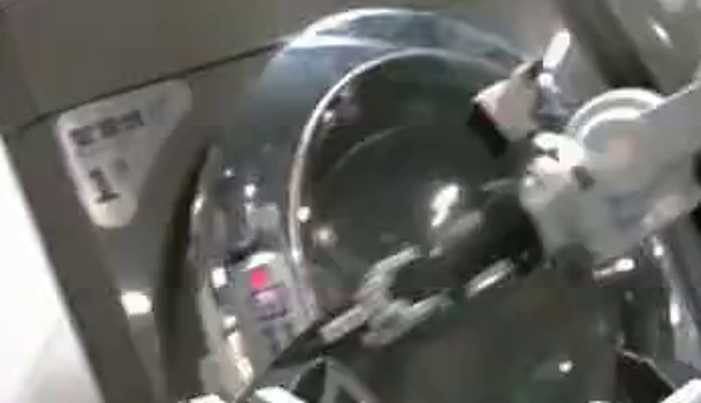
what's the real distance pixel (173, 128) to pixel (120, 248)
about 12.7 cm
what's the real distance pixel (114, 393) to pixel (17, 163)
about 24.1 cm
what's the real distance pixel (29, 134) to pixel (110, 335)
about 20.9 cm
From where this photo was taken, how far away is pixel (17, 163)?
about 67.6 cm
